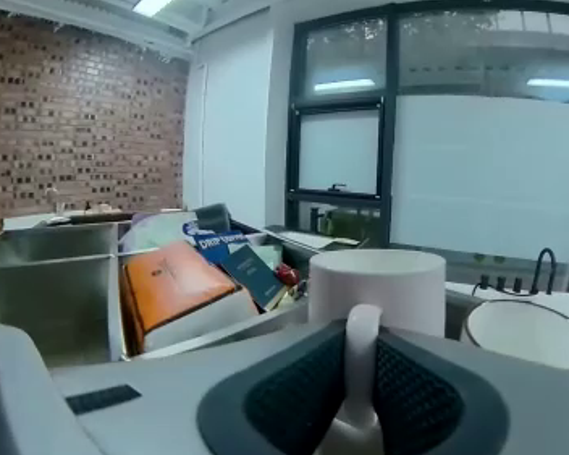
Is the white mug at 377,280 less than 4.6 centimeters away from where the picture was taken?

No.

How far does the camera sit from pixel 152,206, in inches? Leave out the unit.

111.0

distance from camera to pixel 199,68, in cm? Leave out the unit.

260.2

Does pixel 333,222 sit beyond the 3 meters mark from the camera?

No.

